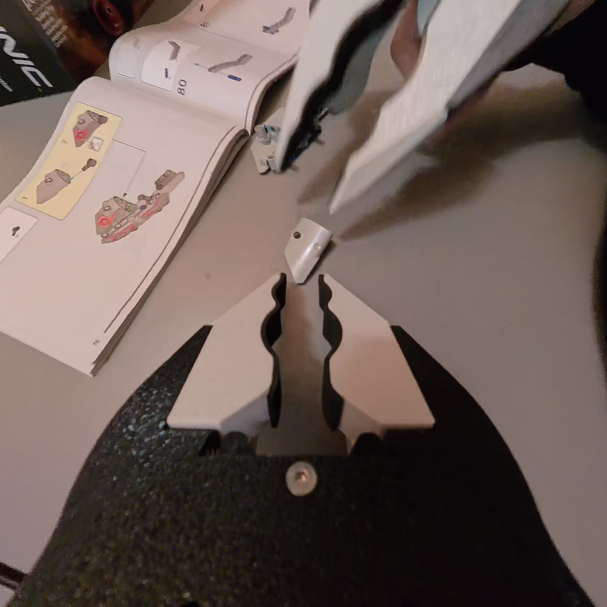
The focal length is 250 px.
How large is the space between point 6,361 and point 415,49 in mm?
290

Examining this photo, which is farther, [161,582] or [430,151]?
[430,151]

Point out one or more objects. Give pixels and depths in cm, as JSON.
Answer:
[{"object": "grey table", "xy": [460, 328], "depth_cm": 15.8}, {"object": "open instruction booklet", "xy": [137, 184], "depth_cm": 17.7}, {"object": "small white lego panel", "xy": [307, 249], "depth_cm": 15.9}]

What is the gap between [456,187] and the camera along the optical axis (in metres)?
0.19

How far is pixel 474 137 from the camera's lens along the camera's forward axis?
20.4 cm

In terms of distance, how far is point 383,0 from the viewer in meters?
0.10

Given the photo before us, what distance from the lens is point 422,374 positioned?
7.7 centimetres

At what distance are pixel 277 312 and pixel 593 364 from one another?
0.19 m

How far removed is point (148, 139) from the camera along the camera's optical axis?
0.18 meters

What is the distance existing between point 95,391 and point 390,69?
1.089 ft

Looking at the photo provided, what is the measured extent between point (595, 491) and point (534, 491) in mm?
32

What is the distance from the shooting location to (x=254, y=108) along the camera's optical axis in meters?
0.19

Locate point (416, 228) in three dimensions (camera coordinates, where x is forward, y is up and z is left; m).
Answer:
(0.178, 0.053, -0.079)

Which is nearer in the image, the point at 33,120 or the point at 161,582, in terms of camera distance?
the point at 161,582

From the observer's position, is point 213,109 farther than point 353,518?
Yes

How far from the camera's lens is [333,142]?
0.20 metres

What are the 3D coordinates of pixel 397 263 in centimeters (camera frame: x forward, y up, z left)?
(17.0, 2.7, -6.3)

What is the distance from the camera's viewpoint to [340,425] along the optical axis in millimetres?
74
